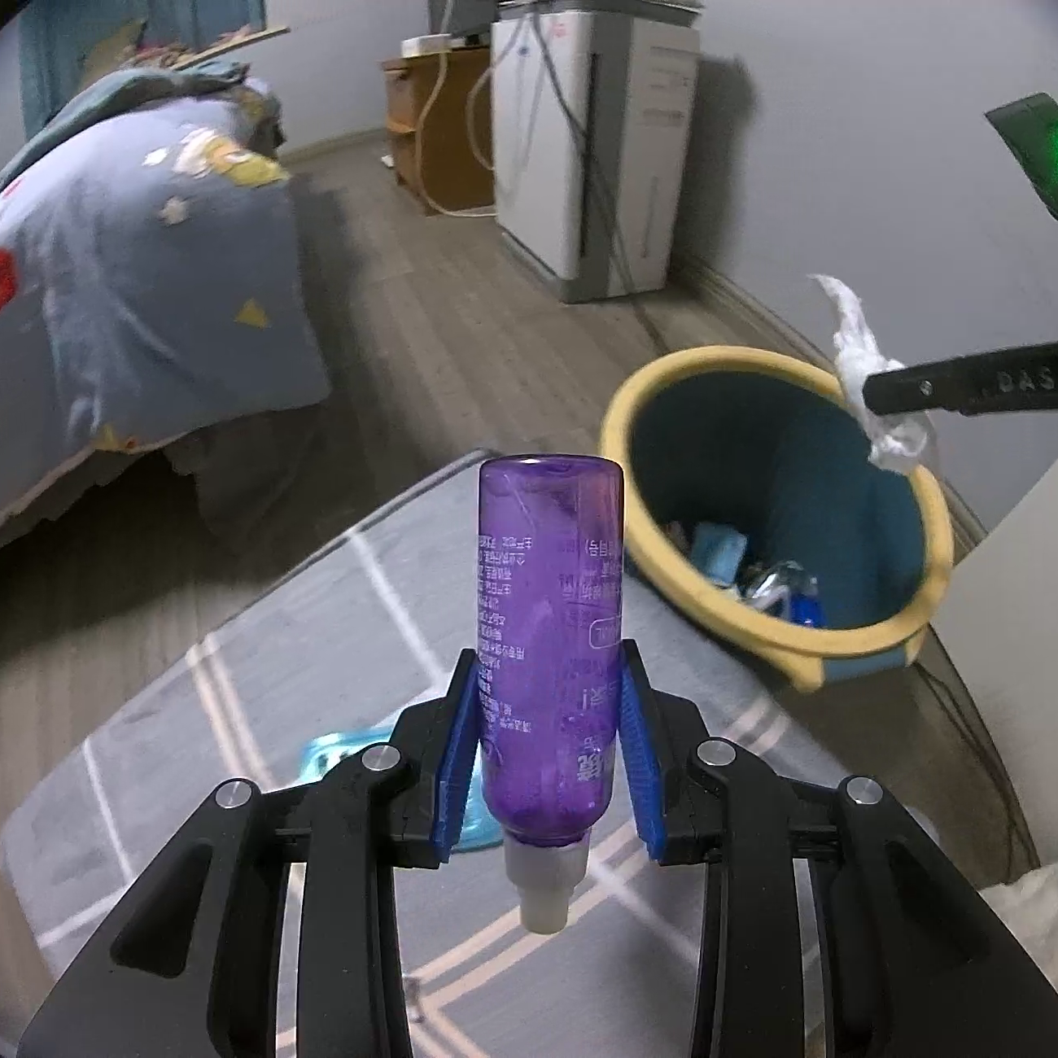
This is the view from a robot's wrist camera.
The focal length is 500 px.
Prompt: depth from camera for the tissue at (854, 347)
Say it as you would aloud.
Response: Nineteen centimetres.

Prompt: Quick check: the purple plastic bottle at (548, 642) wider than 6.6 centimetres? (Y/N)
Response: N.

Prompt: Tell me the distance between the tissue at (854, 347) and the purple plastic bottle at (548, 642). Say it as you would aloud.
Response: Twenty centimetres.

